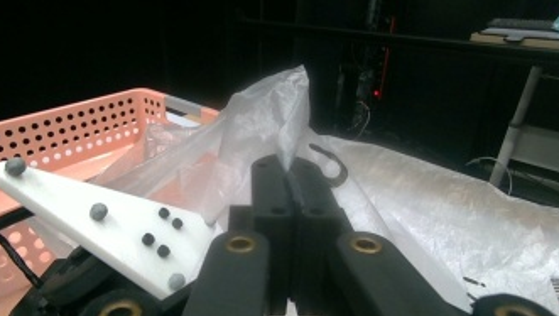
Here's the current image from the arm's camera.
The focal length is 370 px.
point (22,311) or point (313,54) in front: point (22,311)
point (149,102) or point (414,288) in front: point (414,288)
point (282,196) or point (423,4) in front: point (282,196)
